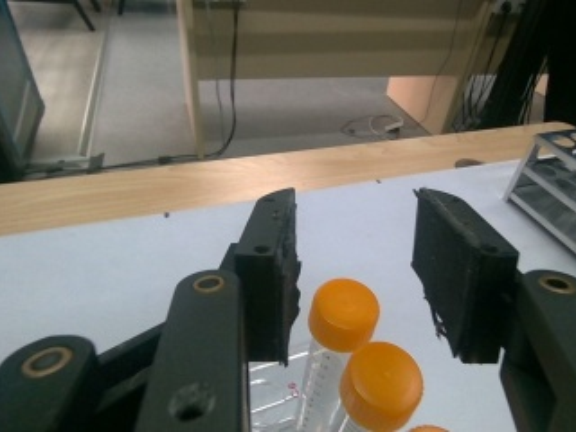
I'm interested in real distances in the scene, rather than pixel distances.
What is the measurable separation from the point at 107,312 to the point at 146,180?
171 millimetres

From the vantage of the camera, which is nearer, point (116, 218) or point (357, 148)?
point (116, 218)

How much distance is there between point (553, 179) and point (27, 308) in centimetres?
40.9

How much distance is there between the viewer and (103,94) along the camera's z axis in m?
2.08

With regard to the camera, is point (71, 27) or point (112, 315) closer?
point (112, 315)

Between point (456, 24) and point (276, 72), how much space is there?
72.5cm

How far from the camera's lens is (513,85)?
1.30 m

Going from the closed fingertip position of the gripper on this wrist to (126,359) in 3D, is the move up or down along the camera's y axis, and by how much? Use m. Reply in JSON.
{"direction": "down", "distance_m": 0.022}

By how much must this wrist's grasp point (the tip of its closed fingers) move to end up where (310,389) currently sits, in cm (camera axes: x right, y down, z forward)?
(-1.0, 6.2, 3.2)

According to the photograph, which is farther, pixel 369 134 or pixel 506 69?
pixel 369 134

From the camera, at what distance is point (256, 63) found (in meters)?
1.42

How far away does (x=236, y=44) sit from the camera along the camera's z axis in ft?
4.46

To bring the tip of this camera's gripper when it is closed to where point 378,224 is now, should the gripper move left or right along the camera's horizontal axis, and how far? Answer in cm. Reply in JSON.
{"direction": "right", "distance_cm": 6.1}

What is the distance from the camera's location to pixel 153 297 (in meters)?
0.26

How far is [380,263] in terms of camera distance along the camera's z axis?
29.8 centimetres

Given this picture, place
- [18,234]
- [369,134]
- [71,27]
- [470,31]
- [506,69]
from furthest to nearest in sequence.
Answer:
1. [71,27]
2. [369,134]
3. [470,31]
4. [506,69]
5. [18,234]

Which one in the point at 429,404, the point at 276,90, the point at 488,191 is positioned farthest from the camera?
the point at 276,90

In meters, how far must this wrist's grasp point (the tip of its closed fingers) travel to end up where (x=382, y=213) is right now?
0.24

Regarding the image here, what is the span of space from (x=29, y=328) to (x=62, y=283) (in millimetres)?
35

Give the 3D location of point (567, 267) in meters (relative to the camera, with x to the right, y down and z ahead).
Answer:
(0.231, 0.042, 0.304)

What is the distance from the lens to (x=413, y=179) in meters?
0.39

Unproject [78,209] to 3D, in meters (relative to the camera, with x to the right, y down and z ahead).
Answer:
(-0.182, -0.006, 0.354)

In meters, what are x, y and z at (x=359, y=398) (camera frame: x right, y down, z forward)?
(0.018, 0.046, 0.097)

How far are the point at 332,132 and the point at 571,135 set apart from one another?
158.7 cm

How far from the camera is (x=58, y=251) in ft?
0.95

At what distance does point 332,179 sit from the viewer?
0.42 metres

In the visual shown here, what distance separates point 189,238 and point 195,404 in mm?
266
